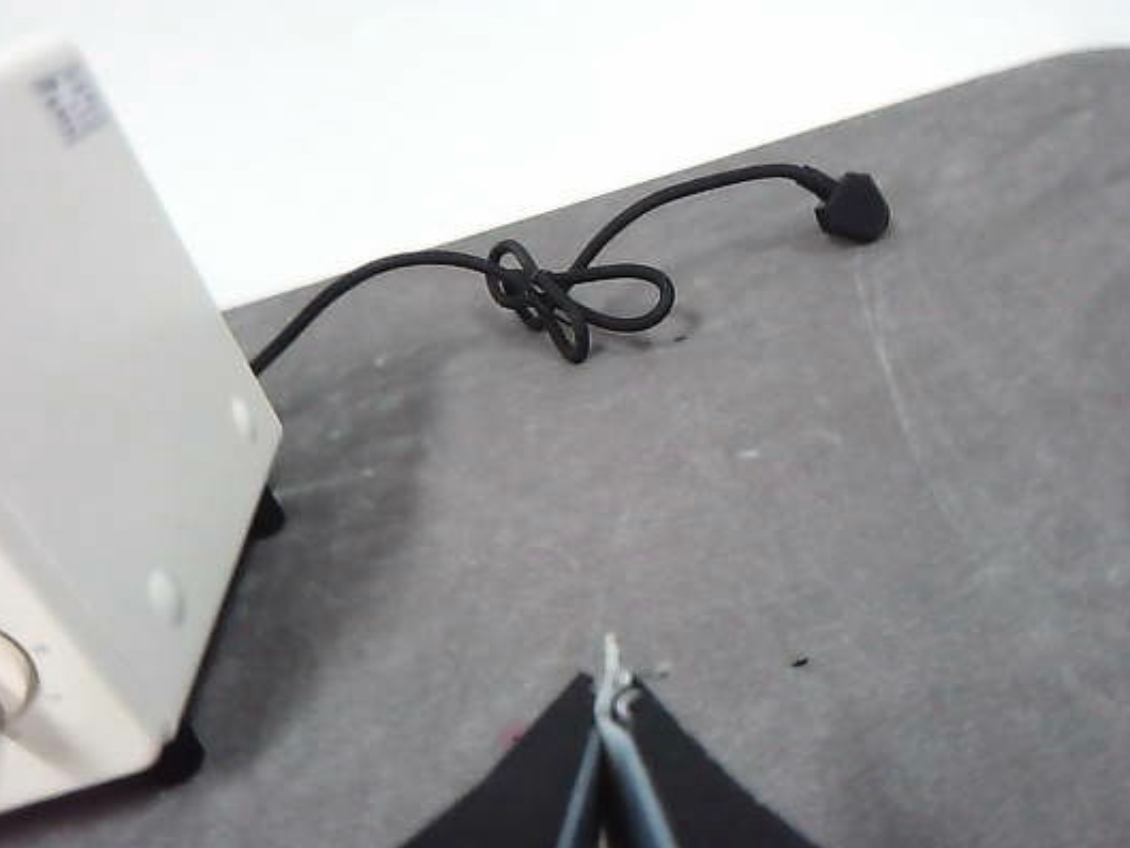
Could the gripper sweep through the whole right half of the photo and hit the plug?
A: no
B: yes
B
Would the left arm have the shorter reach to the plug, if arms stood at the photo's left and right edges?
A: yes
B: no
B
